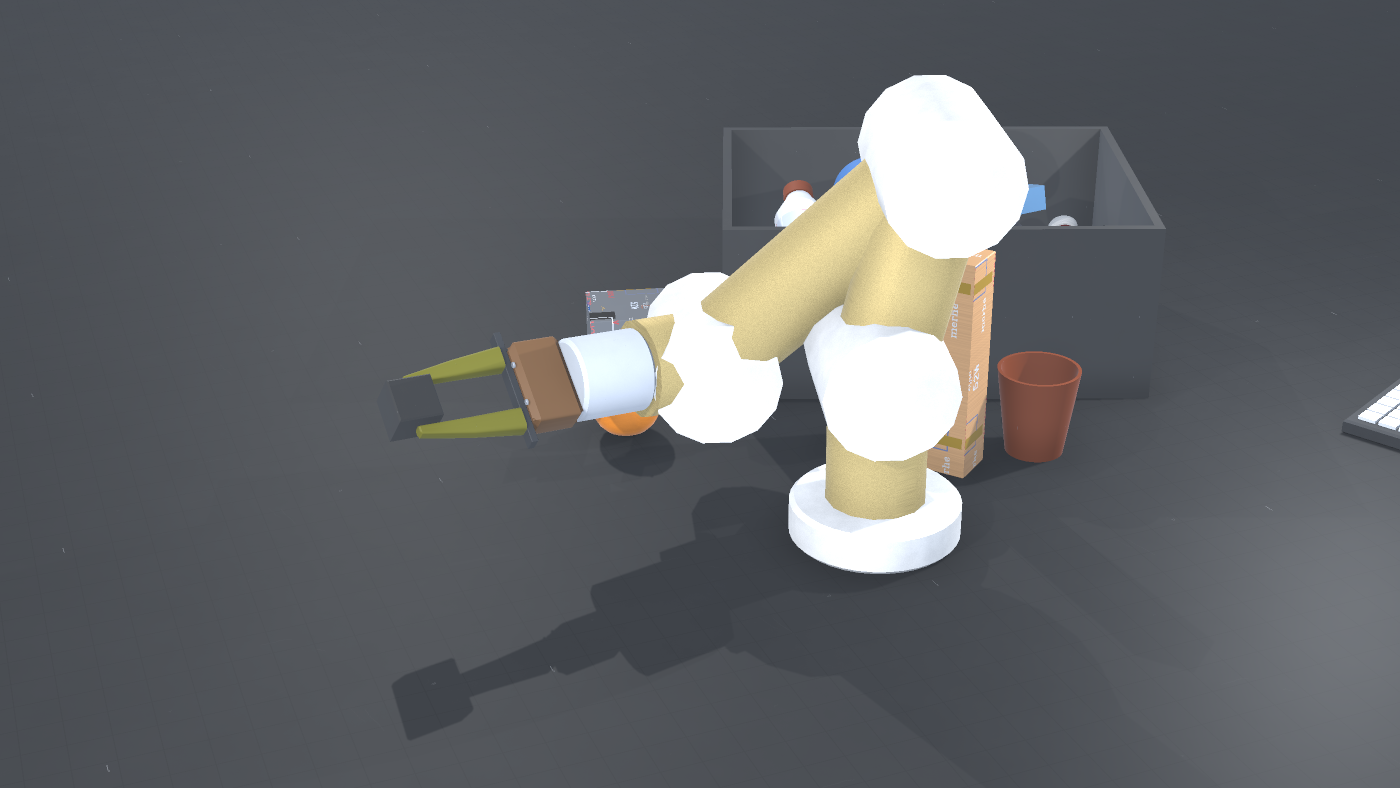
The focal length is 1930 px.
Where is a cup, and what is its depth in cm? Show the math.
Position in the image: (1037, 403)
Endpoints: (1039, 352), (1039, 461)
Apparent span = 461 - 352 = 109 px
Physical span: about 10.0 cm
Depth = focal length * physical span / apparent span = 1930 * 10.0 / 109 = 177.1 cm
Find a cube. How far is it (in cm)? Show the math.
Position in the image: (408, 406)
Endpoints: (381, 415), (437, 397)
Apparent span = sqrt((437 - 381)^2 + (415 - 397)^2) = 59 px
Physical span: about 4.6 cm
Depth = focal length * physical span / apparent span = 1930 * 4.6 / 59 = 150.5 cm
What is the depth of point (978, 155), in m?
1.395
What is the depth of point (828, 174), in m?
2.030
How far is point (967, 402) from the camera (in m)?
1.642
